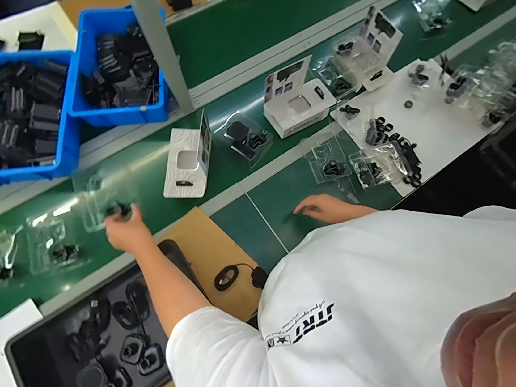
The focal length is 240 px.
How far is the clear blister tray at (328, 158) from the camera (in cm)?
74.3
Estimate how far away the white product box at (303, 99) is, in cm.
75.9
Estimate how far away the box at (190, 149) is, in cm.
67.4
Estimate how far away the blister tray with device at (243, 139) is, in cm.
77.9
